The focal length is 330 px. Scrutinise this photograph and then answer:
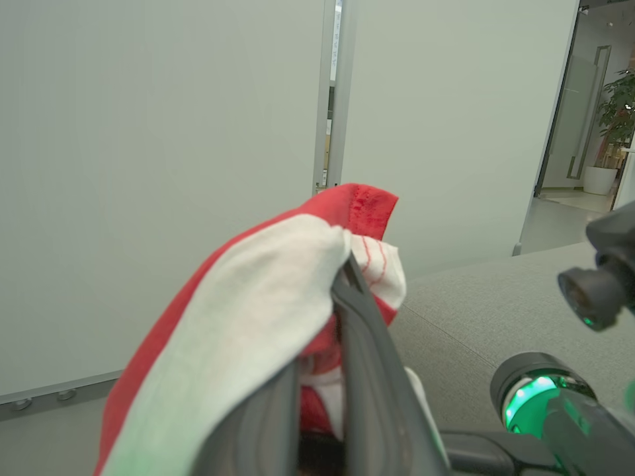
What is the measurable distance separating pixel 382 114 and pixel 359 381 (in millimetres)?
891

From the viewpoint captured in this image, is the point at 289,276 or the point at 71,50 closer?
the point at 289,276

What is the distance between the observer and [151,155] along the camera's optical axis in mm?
625

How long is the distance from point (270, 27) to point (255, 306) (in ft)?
2.48

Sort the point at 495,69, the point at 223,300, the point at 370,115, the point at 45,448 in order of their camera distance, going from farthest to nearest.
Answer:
1. the point at 495,69
2. the point at 370,115
3. the point at 45,448
4. the point at 223,300

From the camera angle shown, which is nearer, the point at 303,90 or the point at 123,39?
the point at 123,39

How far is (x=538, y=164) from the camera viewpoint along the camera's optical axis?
1.28 metres

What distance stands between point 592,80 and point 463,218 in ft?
15.00

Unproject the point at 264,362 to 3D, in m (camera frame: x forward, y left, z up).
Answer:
(0.061, 0.010, -0.023)

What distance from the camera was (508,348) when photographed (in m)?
0.48

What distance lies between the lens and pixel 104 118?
567mm

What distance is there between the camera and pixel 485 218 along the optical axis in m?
1.22

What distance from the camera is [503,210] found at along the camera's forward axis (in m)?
1.27

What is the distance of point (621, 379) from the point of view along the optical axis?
407 millimetres

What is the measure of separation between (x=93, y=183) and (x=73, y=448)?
20.61 inches

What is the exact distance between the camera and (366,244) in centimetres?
10.9

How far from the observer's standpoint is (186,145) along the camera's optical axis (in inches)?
25.68

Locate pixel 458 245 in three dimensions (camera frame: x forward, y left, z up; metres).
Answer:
(1.191, -0.515, -0.027)

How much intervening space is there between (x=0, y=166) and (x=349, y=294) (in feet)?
2.33

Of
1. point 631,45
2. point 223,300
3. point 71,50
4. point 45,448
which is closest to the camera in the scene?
point 223,300

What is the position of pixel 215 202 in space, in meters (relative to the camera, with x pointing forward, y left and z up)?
(0.719, 0.225, 0.079)

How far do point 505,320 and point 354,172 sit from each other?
0.50 meters
